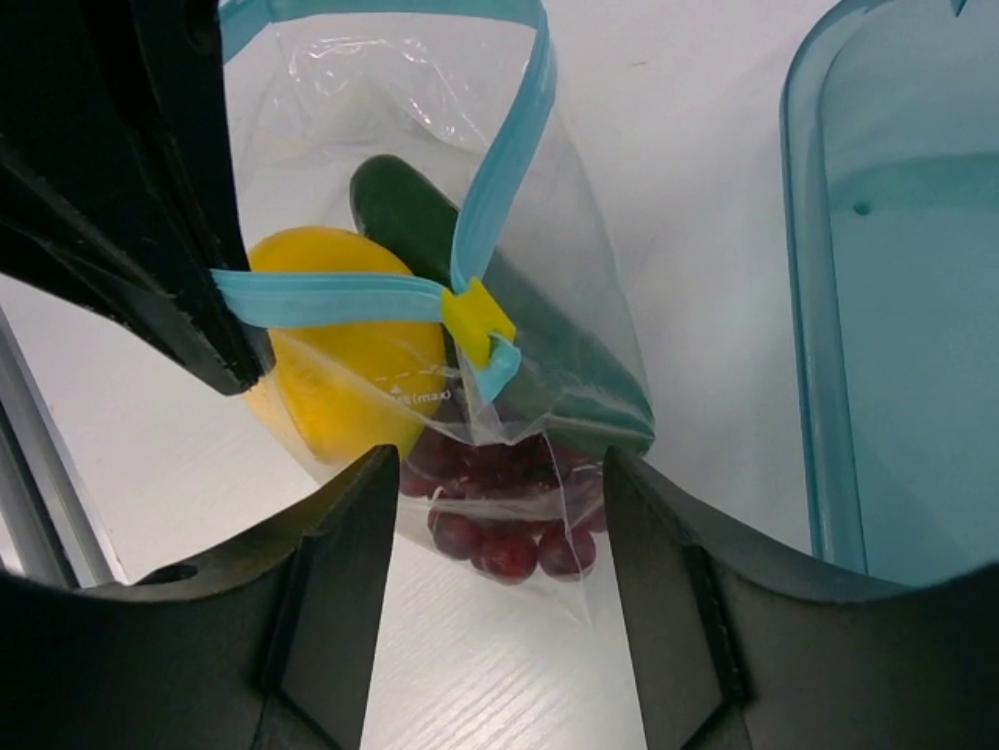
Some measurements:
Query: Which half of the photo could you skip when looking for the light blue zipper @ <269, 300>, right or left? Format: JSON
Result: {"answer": "right"}
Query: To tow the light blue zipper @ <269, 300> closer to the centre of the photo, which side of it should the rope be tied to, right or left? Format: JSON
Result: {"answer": "right"}
